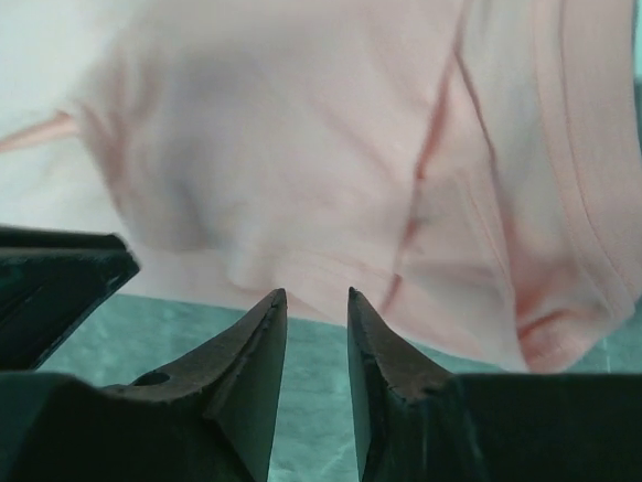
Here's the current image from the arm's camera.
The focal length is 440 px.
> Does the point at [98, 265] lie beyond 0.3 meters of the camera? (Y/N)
N
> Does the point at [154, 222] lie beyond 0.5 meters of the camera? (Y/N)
N
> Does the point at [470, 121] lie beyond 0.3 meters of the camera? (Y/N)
N
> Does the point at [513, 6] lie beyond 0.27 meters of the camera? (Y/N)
N
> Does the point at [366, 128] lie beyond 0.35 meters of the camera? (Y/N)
N
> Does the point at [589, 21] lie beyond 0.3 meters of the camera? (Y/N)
N
